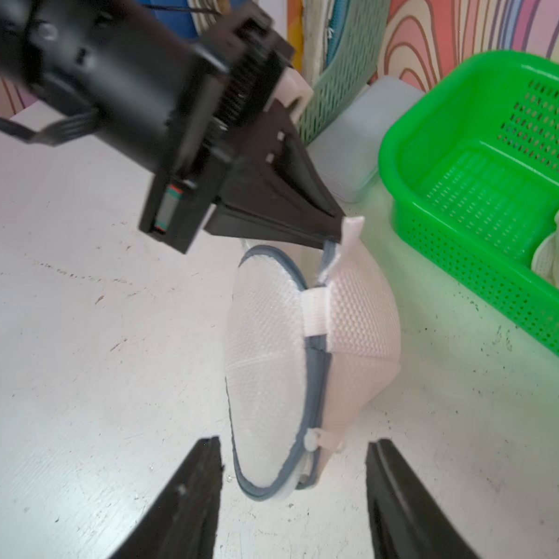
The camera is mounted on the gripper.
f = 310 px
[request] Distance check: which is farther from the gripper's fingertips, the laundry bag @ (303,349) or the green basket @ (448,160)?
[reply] The green basket
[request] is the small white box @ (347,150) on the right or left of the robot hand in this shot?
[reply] Right
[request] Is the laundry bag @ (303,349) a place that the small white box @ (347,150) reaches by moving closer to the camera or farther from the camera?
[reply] Closer
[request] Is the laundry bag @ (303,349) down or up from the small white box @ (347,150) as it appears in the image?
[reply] Down
